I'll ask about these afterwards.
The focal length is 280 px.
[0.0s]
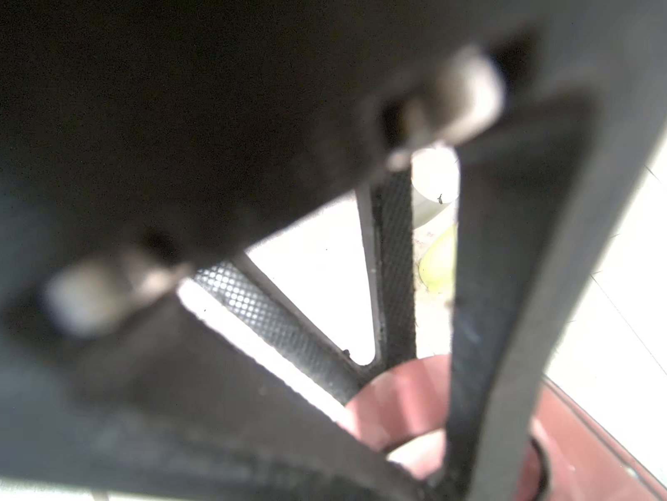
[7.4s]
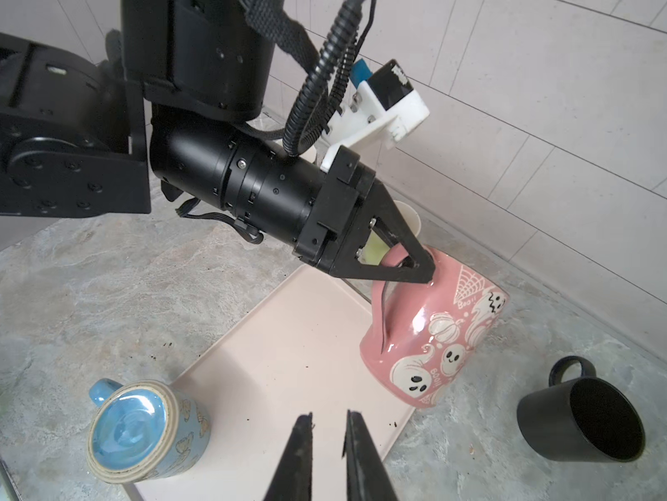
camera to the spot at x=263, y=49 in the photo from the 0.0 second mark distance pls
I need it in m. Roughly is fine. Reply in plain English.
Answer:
Maybe 0.02 m.
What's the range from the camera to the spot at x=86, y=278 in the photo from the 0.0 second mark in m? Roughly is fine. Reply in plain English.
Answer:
The camera is 0.03 m from the spot at x=86, y=278 in the photo from the 0.0 second mark.
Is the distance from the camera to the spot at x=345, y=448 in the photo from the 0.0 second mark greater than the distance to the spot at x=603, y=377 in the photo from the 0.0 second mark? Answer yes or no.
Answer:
no
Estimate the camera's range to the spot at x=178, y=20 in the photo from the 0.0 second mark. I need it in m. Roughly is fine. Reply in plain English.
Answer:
Roughly 0.02 m.
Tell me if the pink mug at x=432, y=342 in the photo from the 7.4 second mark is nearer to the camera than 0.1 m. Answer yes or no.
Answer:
no
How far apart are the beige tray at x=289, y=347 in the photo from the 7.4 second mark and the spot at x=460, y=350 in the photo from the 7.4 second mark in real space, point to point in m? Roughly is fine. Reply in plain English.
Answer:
Around 0.27 m.
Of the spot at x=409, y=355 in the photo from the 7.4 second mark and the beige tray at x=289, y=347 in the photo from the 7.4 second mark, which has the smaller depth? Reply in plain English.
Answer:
The spot at x=409, y=355 in the photo from the 7.4 second mark is the nearer one.
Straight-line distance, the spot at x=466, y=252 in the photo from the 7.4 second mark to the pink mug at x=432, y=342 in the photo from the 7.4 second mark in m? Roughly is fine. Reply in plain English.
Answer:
About 0.38 m, straight-line.
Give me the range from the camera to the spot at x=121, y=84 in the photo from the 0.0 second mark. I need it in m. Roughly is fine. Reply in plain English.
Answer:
0.02 m.
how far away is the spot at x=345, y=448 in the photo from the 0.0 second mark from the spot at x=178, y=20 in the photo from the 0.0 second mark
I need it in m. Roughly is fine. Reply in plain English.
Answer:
0.05 m
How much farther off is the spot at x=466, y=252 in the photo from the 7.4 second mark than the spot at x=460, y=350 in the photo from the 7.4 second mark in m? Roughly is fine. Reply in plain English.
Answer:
By about 0.33 m.
